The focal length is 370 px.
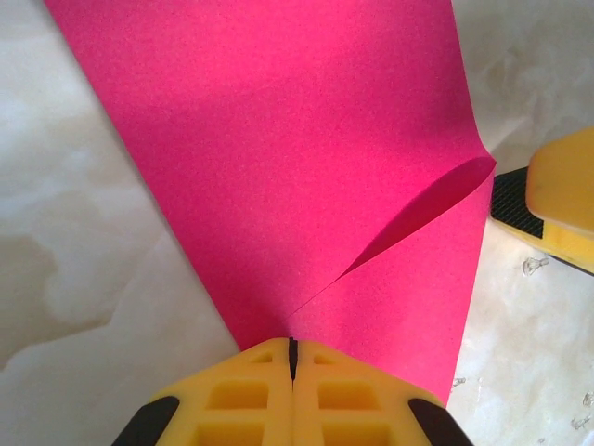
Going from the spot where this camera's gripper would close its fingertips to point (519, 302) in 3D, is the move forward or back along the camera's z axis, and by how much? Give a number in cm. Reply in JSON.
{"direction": "forward", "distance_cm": 3.6}

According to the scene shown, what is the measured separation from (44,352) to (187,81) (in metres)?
0.065

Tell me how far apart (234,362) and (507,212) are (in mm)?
93

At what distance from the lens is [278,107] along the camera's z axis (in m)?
0.089

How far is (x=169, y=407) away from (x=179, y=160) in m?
0.050

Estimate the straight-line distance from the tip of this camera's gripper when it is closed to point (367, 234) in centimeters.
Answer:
3.9

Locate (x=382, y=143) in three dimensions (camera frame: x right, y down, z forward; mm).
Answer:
(26, -23, 101)

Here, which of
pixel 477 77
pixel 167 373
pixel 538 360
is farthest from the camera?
pixel 538 360

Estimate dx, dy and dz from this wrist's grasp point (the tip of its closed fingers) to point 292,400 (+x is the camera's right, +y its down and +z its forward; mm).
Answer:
(0, -3, -30)

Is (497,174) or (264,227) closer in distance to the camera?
(264,227)

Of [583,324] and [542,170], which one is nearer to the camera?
[542,170]

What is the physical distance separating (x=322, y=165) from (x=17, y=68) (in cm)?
6.8

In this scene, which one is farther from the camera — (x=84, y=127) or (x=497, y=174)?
(x=497, y=174)

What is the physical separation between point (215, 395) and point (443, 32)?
0.113 meters

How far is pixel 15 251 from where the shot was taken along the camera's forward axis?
72 mm

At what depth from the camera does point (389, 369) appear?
10.7 cm

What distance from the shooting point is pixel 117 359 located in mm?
81

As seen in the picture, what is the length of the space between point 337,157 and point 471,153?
0.159 ft

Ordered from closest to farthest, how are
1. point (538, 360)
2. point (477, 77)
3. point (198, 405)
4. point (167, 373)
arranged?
point (198, 405) < point (167, 373) < point (477, 77) < point (538, 360)

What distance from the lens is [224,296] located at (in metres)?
0.088

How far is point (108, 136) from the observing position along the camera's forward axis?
0.251 ft

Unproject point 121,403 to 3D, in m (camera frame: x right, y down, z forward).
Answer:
(-0.038, 0.040, 0.082)

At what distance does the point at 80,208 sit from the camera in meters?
0.076

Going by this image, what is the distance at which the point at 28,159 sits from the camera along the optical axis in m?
0.072

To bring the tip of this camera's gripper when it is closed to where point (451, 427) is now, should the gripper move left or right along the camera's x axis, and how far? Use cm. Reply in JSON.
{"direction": "right", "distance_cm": 2.4}

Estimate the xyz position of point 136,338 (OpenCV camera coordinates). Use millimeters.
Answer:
(-35, 25, 82)

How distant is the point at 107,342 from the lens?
0.261ft
